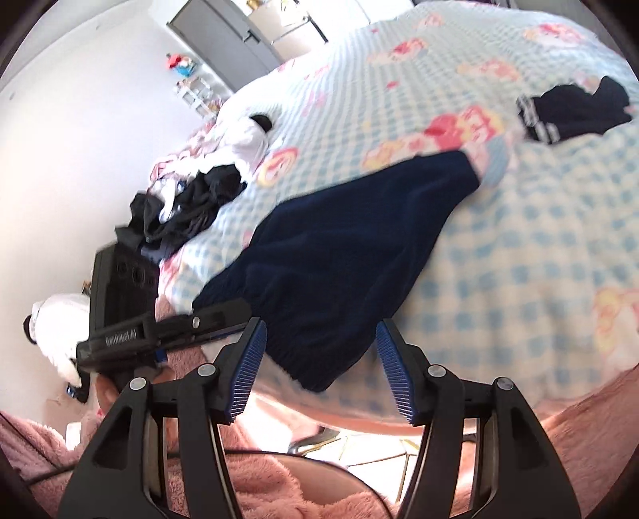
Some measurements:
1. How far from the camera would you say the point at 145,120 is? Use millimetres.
Around 1705 millimetres.
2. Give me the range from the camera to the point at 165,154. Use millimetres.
Depth: 1944 millimetres.
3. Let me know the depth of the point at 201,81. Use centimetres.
It's 206.0 centimetres away.
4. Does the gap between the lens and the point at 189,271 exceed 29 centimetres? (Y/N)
Y.
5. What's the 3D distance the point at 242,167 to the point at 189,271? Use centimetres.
It's about 25.5 centimetres.
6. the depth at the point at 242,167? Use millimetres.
501 millimetres.
